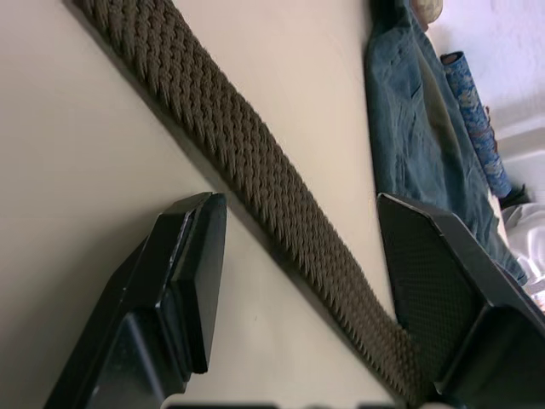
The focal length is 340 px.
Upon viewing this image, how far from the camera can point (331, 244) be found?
0.469 ft

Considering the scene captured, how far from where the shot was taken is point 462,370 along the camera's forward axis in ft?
0.205

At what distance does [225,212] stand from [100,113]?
0.042 m

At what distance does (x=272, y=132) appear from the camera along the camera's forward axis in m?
0.130

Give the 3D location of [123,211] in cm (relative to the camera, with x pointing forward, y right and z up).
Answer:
(8.2, -3.7, -0.2)

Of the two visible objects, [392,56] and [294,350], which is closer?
[294,350]

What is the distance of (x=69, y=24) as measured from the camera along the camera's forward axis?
80mm

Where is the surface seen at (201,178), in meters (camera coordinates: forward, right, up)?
(0.102, -0.021, 0.007)

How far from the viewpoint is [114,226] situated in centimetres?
8.0

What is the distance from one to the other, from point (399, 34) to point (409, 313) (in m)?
0.287

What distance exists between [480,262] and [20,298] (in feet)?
0.291

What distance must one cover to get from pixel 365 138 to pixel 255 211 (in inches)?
5.58

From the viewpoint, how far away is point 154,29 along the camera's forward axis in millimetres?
93

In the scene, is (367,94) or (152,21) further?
(367,94)

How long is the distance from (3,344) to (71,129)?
0.151 feet

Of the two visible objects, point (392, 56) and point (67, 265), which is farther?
point (392, 56)

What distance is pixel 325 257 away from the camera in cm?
13.8

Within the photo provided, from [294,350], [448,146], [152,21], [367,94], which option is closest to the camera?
[152,21]

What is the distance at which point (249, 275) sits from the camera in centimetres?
10.8

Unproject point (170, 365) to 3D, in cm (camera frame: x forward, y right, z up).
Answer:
(6.2, -1.9, -3.1)

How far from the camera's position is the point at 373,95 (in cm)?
24.7

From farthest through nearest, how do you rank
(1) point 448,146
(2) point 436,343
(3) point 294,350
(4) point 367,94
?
(1) point 448,146
(4) point 367,94
(3) point 294,350
(2) point 436,343
